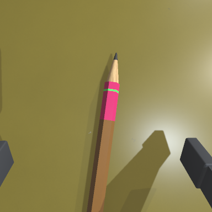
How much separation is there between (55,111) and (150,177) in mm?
76

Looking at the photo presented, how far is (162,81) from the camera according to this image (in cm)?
12.2

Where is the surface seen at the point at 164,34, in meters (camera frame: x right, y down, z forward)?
(0.042, -0.052, 0.125)

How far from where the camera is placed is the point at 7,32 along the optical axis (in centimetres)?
11.6

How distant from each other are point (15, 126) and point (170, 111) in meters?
0.105

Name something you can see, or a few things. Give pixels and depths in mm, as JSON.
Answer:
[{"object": "pencil", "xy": [104, 140], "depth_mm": 105}]

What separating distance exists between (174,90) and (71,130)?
7.6 centimetres

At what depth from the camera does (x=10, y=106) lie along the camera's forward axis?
0.365ft

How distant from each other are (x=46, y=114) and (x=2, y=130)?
1.17 inches

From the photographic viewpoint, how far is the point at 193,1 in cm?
13.0

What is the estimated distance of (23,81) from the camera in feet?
0.372

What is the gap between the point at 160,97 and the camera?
4.75 inches

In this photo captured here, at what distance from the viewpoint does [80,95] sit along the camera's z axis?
0.116 m

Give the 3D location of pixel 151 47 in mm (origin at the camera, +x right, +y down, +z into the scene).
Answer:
(33, -42, 123)

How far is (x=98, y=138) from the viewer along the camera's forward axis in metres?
0.108
